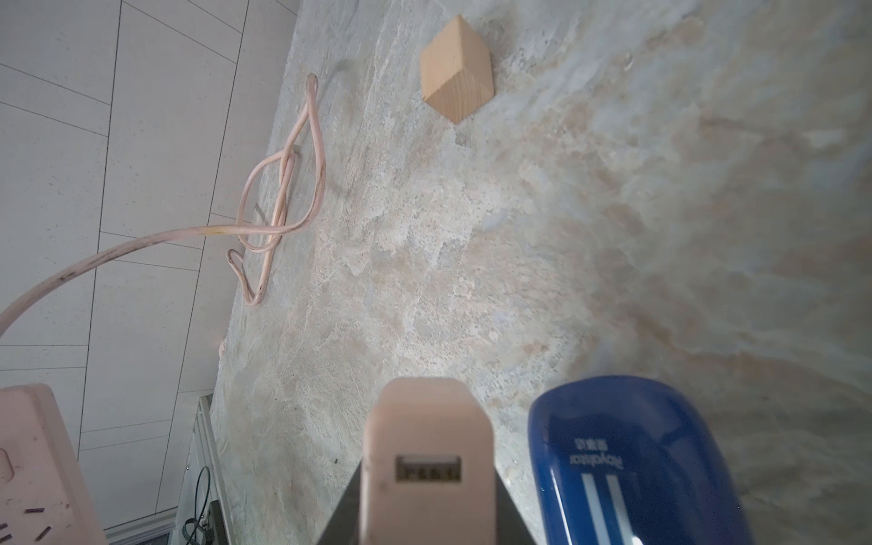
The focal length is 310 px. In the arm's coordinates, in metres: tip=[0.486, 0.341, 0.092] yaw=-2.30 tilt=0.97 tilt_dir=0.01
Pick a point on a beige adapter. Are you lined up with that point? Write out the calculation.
Beige adapter: at (428, 485)
Where the gripper would land if lowered straight down: (526, 426)
Offset right in the image: about 0.024 m (as if seen from straight overhead; perspective puts the point's pixel left of the landing spot)
Offset up in the image: about 0.006 m (as if seen from straight overhead; perspective puts the point's pixel below the landing spot)
Image right, in the arm's axes = (cos(yaw), sin(yaw)) = (cos(-2.30), sin(-2.30)) = (-0.666, -0.746)
Image up, in the arm's axes = (-sin(yaw), cos(yaw)) = (0.746, -0.666)
Move = offset right * image right + offset up * image up = 0.024 * (-0.666, -0.746) + 0.006 * (0.746, -0.666) = (-0.012, -0.022) m
New position = tip + move = (0.486, 0.341) + (-0.012, -0.022) = (0.474, 0.319) m
Distance to move = sqrt((-0.012)^2 + (-0.022)^2) = 0.025 m
Lined up (within 0.02 m)? 0.025 >= 0.02, so no
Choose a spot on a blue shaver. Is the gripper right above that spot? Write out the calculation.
Blue shaver: at (631, 473)
Where the gripper would land if lowered straight down: (526, 426)
Offset right in the image: about 0.048 m
Offset up in the image: about 0.000 m
Image right, in the arm's axes = (cos(yaw), sin(yaw)) = (cos(-2.30), sin(-2.30)) = (-0.666, -0.746)
Image up, in the arm's axes = (-sin(yaw), cos(yaw)) = (0.746, -0.666)
Move = offset right * image right + offset up * image up = 0.048 * (-0.666, -0.746) + 0.000 * (0.746, -0.666) = (-0.032, -0.036) m
New position = tip + move = (0.486, 0.341) + (-0.032, -0.036) = (0.454, 0.305) m
Distance to move = sqrt((-0.032)^2 + (-0.036)^2) = 0.048 m
Lined up (within 0.02 m)? 0.048 >= 0.02, so no
